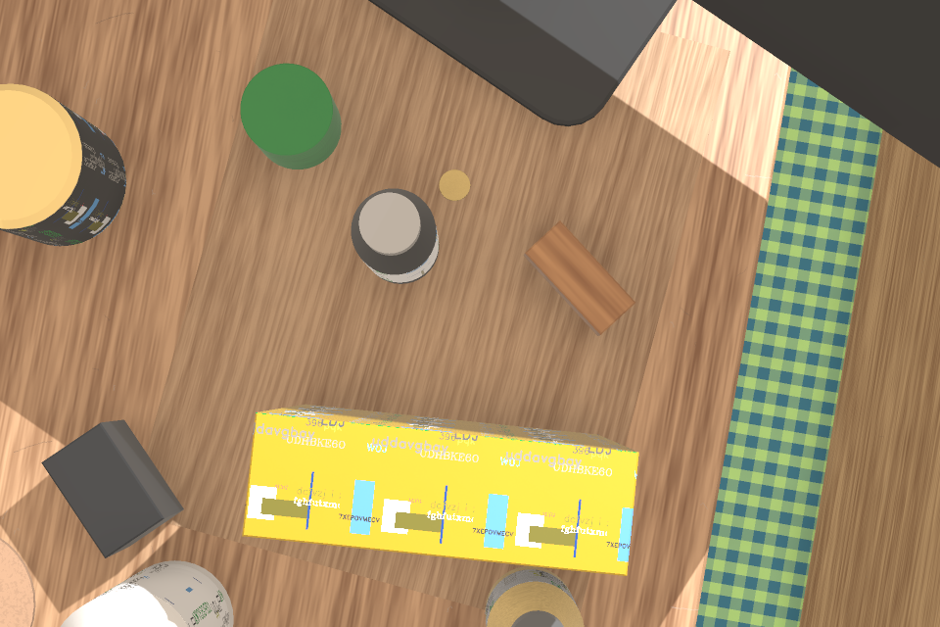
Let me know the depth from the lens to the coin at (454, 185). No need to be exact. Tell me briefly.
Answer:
Looks like 88 centimetres.
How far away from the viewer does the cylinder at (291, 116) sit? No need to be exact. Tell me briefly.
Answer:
Looks like 83 centimetres.
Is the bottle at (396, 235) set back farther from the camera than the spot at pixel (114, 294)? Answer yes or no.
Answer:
no
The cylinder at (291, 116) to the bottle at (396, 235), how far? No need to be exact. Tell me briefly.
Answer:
Just about 12 centimetres.
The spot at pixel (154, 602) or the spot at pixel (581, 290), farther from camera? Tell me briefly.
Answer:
The spot at pixel (581, 290) is deeper.
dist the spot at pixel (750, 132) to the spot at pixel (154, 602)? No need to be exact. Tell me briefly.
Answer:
About 42 centimetres.
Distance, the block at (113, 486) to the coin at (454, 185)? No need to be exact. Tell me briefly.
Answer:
That's roughly 25 centimetres.
